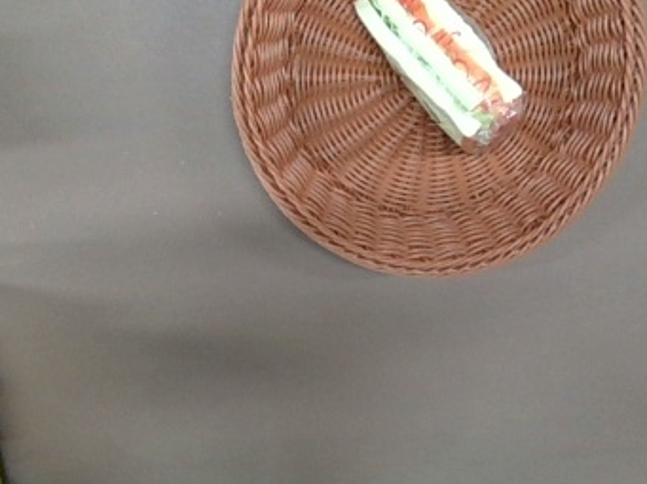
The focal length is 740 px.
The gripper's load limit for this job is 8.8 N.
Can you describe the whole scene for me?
A round, reddish-brown woven basket sits on a plain grey surface, partly cut off by the edge of the photo. Inside it is a long item in clear wrapping that looks like a sandwich, with white, orange and green layers. The rest of the surface is mostly empty.

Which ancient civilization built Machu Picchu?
The Inca

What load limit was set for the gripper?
8.8 N

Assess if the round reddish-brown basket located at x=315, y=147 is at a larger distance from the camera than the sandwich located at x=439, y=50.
yes

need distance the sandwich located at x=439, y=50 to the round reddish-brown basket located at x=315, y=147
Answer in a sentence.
Between the sandwich located at x=439, y=50 and the round reddish-brown basket located at x=315, y=147, the distance is 14.2 cm.

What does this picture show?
It shows a wrapped item that looks like a sandwich lying in a round wicker basket on a grey surface.

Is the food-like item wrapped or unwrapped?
Wrapped in clear plastic

